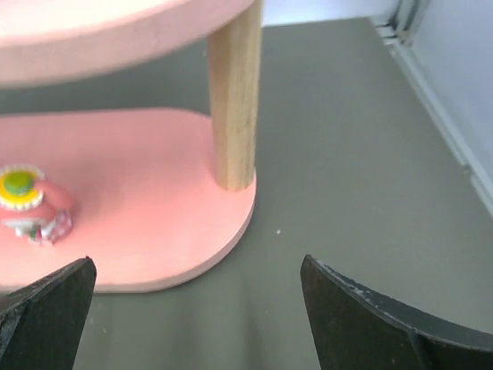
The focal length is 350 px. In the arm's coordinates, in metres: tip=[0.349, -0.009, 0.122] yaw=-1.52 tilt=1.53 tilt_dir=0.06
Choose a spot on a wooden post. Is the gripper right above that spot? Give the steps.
Wooden post: pixel (235, 44)
Where the gripper would land: (212, 346)
Gap right in the picture ≈ 0.022 m
Gap up in the picture ≈ 0.102 m
Picture right, in the arm's axes = (cos(yaw), sin(yaw)) = (cos(-1.52), sin(-1.52)) = (0.051, -0.999)
Picture up, in the arm's axes = (-sin(yaw), cos(yaw)) = (0.999, 0.051)
Move = gap right * picture right + gap up * picture up = 0.022 * (0.051, -0.999) + 0.102 * (0.999, 0.051) = (0.103, -0.017) m
Goal = tip + move = (0.349, -0.009) + (0.103, -0.017) = (0.452, -0.026) m
Distance to move = sqrt(0.103^2 + (-0.017)^2) = 0.104 m
Lined up (within 0.02 m)? 0.104 >= 0.02, so no
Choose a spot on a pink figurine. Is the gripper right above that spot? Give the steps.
Pink figurine: pixel (29, 203)
Where the gripper would land: (212, 346)
Gap right in the picture ≈ -0.107 m
Gap up in the picture ≈ 0.063 m
Picture right, in the arm's axes = (cos(yaw), sin(yaw)) = (cos(-1.52), sin(-1.52)) = (0.051, -0.999)
Picture up, in the arm's axes = (-sin(yaw), cos(yaw)) = (0.999, 0.051)
Move = gap right * picture right + gap up * picture up = -0.107 * (0.051, -0.999) + 0.063 * (0.999, 0.051) = (0.057, 0.110) m
Goal = tip + move = (0.349, -0.009) + (0.057, 0.110) = (0.406, 0.101) m
Distance to move = sqrt(0.057^2 + 0.110^2) = 0.124 m
Lined up (within 0.02 m)? 0.124 >= 0.02, so no
